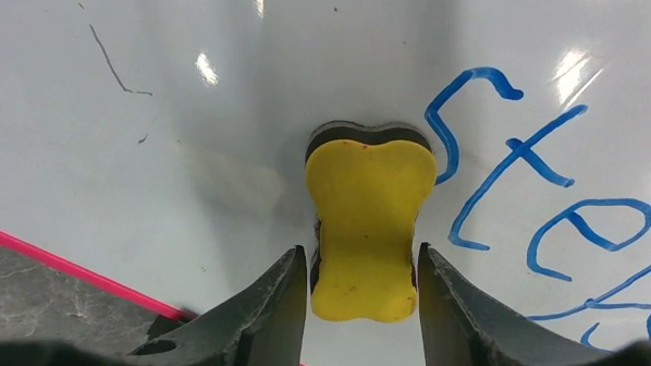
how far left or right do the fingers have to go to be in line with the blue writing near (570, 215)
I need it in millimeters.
Right 74 mm.
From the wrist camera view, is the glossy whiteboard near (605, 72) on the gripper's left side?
No.
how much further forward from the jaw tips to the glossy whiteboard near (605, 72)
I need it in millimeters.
36 mm.
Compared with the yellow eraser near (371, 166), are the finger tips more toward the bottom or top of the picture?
Bottom.
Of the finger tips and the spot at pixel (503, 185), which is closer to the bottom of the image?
The finger tips.
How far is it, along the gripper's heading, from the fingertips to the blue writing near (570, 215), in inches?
0.8 in.
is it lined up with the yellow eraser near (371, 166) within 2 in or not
Yes.
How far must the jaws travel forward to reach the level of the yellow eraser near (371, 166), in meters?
0.013 m.
